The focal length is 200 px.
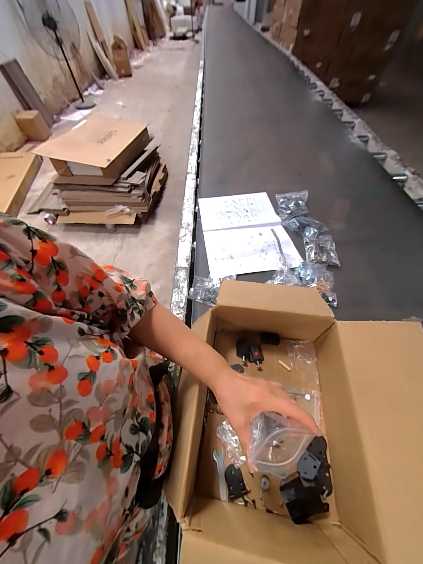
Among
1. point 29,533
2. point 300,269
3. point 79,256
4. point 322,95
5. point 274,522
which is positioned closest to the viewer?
point 29,533

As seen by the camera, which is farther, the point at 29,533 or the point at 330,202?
the point at 330,202

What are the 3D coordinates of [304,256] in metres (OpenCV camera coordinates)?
(0.300, -0.083, 0.660)

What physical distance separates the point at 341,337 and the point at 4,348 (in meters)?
0.47

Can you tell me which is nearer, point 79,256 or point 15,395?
point 15,395

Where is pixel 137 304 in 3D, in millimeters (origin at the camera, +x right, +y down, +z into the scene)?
(-110, 34, 304)

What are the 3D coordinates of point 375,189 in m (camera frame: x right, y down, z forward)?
(0.744, -0.417, 0.920)

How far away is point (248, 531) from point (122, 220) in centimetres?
222.8

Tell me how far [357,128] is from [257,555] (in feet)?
6.77

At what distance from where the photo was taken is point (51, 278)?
19.9 cm

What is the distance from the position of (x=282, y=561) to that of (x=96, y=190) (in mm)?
2601

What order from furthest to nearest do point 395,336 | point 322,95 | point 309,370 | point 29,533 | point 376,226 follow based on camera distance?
1. point 322,95
2. point 376,226
3. point 309,370
4. point 395,336
5. point 29,533

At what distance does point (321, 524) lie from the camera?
321 mm

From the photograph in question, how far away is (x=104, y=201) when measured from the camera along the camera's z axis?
211.8 centimetres

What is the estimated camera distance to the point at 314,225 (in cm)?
68.8

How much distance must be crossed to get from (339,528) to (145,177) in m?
2.54

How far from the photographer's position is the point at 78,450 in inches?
6.41

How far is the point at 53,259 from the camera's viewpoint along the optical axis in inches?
7.68

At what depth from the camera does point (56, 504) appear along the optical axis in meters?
0.15

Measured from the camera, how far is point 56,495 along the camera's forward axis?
147 millimetres

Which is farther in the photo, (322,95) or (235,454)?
(322,95)

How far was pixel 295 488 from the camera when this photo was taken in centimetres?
34.3
